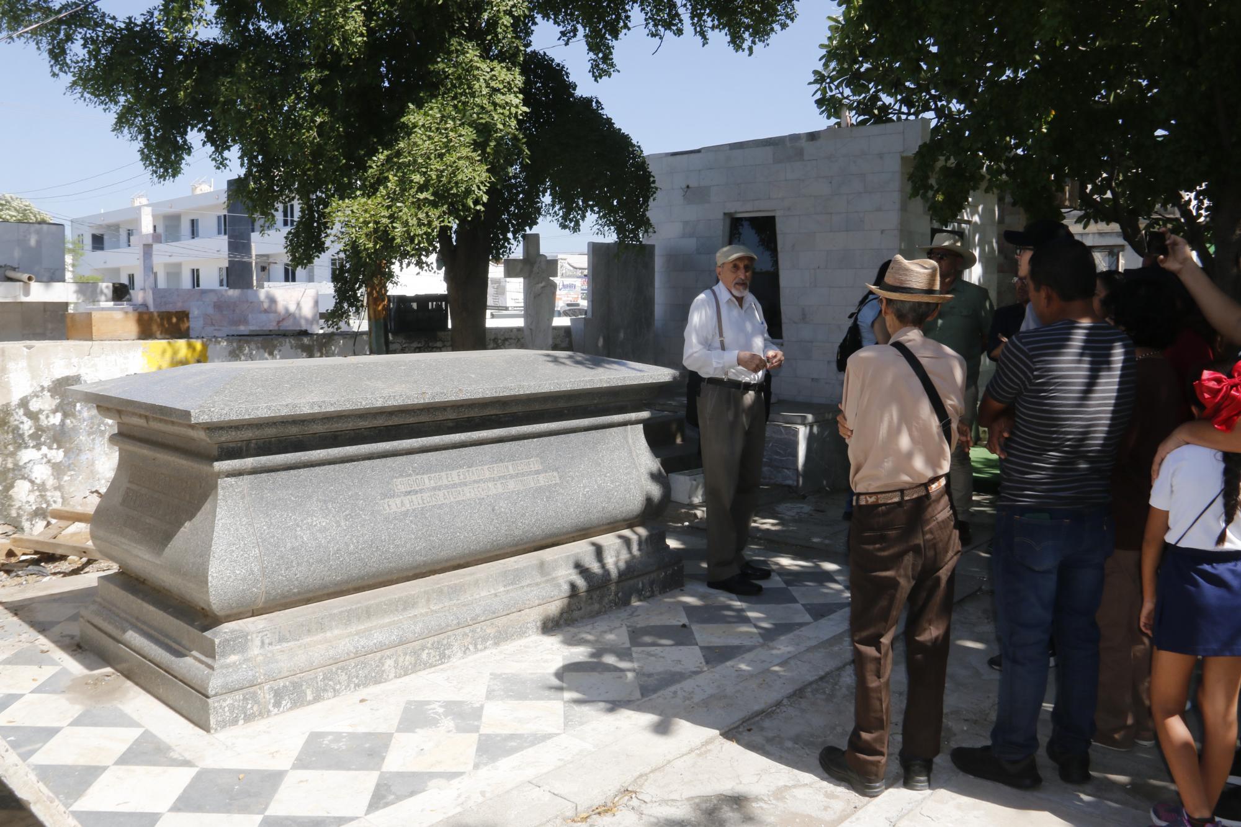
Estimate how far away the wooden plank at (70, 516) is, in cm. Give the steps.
Opposite edges: (48, 512), (92, 518)
Physical span ≈ 29.4 cm
Span in pixels = √((92 − 48)² + (518 − 512)²) = 44 px
Focal length ≈ 1010 px
Distance from the camera = focal length × physical span / span in pixels = 1010 × 29.4 / 44 = 674.9 cm
